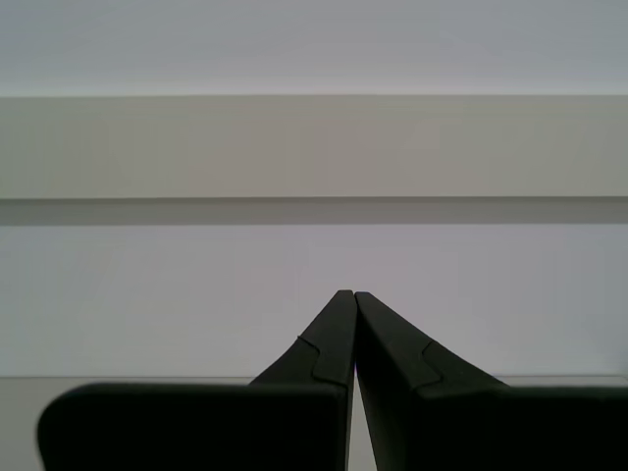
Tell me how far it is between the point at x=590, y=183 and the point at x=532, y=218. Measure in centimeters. about 7.9cm
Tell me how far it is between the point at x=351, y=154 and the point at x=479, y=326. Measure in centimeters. about 32.5cm
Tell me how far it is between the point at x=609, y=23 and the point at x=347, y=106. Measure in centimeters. about 31.9cm
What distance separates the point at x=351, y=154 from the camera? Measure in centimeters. about 44.6cm
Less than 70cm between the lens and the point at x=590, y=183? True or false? true
